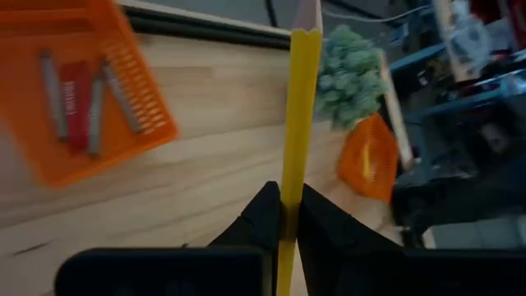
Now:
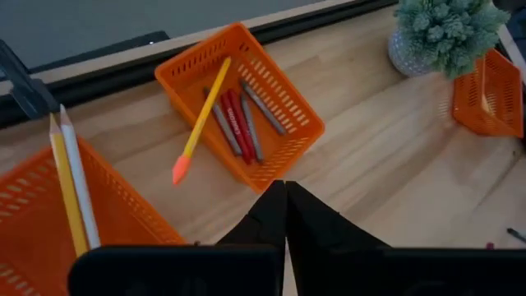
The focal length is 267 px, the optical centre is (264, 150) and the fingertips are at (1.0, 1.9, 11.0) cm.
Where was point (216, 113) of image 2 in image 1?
[47, 81]
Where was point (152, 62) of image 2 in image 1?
out of view
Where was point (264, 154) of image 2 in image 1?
[103, 149]
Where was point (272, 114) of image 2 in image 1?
[130, 107]
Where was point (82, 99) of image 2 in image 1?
out of view
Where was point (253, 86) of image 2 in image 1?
[114, 69]
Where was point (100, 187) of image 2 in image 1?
out of view
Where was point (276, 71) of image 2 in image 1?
[141, 63]
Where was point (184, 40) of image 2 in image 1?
out of view
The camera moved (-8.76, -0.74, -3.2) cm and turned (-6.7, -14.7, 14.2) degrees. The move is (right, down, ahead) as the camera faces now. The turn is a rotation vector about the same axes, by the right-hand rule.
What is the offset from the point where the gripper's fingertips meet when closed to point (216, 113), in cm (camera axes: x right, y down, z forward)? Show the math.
In image 1: (47, 81)
Lens distortion: small
Corrected for the turn = (47, 81) rotated by (6.7, 14.7, -14.2) degrees = (127, 101)
Shift in x = 127 - 216 = -89 px
Pixels from centre = 127 - 264 = -137 px
Depth = (focal length × move right - pixels from centre × move ahead) / shift = (267 × (-8.76) - (-137) × (-3.2)) / (-89) = (-2338.92 - 438.4) / (-89) = -2777.32 / (-89) = 31.2 cm
Right of the camera = (x - centre x) × depth / focal length = (216 - 264) × 31.2 / 267 = -5.6 cm
Down from the camera = (y - centre y) × depth / focal length = (113 - 150) × 31.2 / 267 = -4.3 cm
Offset = (right, down, depth) - fingertips = (-5.6, -4.3, 31.2) - (1.0, 1.9, 11.0) = (-6.6, -6.2, 20.2) cm
Between the fingers? no
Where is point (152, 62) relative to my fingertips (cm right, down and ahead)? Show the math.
In image 1: out of view, so can't triangulate
Estimated depth ≈ 28.1 cm
Right of the camera = (x - centre x) × depth / focal length = (152 - 264) × 28.1 / 267 = -11.8 cm
Down from the camera = (y - centre y) × depth / focal length = (62 - 150) × 28.1 / 267 = -9.3 cm
Offset = (right, down, depth) - fingertips = (-11.8, -9.3, 28.1) - (1.0, 1.9, 11.0) = (-12.8, -11.2, 17.1) cm
Between the fingers? no
